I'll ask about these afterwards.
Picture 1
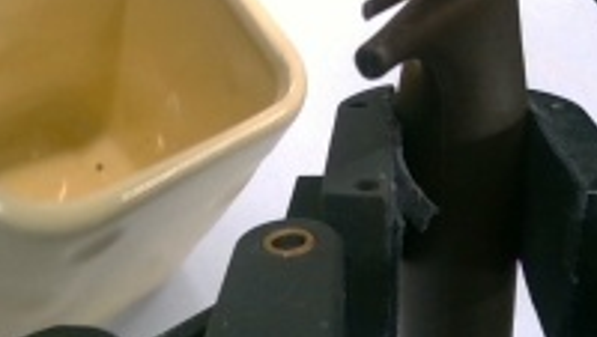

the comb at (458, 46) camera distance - 3.4 inches
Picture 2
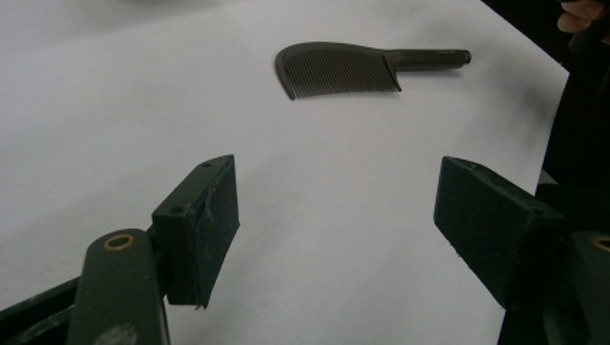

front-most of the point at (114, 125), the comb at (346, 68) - the point at (114, 125)
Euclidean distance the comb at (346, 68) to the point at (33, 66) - 7.7 inches
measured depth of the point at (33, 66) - 6.3 inches
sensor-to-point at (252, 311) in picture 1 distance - 2.5 inches
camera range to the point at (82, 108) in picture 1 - 9.1 inches
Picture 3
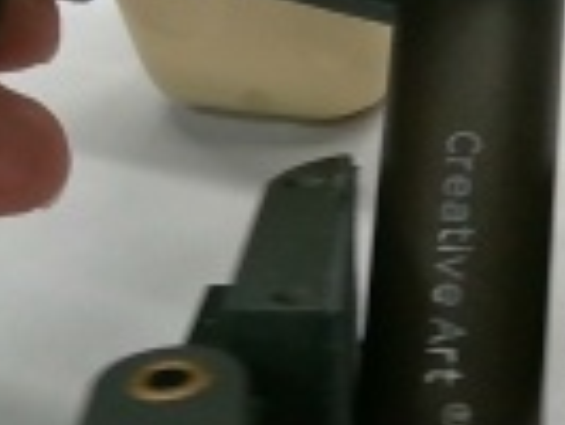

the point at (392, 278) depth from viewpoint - 3.6 inches
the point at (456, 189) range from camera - 3.5 inches
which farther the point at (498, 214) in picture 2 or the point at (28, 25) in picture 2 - the point at (28, 25) in picture 2
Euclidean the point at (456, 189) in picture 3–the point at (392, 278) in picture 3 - 0.4 inches
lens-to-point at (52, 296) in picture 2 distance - 2.4 inches
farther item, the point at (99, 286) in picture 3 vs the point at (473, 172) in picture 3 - the point at (99, 286) in picture 3
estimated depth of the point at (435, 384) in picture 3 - 3.3 inches
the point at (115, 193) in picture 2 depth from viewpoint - 5.6 inches
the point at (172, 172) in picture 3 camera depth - 10.8 inches
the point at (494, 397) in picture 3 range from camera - 3.3 inches
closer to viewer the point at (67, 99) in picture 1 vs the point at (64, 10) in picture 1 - the point at (64, 10) in picture 1
